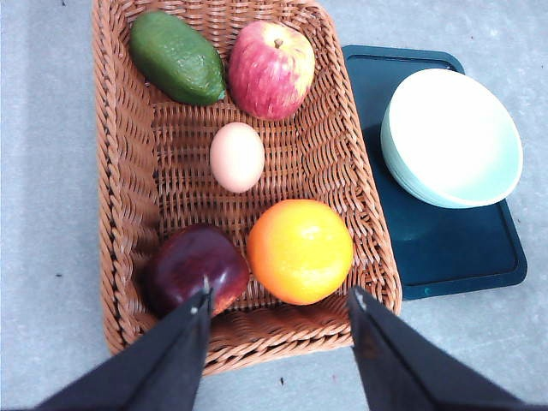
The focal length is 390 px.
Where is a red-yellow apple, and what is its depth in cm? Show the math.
Position in the image: (271, 68)
Endpoints: (255, 115), (285, 26)
Size in pixels = √((285 − 255)² + (115 − 26)²) = 94 px
Physical size ≈ 7.6 cm
Depth = focal length × physical size / size in pixels = 390 × 7.6 / 94 = 31.5 cm
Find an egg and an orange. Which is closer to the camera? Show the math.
Egg: pixel (236, 151), depth ≈ 29.7 cm
Orange: pixel (300, 241), depth ≈ 26.4 cm
Depths: 26.4 < 29.7
Closer to the camera: orange
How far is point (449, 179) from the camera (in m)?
0.40
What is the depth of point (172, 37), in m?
0.30
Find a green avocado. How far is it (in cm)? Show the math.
Position in the image: (174, 56)
Endpoints: (157, 87), (199, 33)
Size in pixels = √((199 − 157)² + (87 − 33)²) = 68 px
Physical size ≈ 5.4 cm
Depth = focal length × physical size / size in pixels = 390 × 5.4 / 68 = 31.0 cm
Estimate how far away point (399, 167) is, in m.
0.34
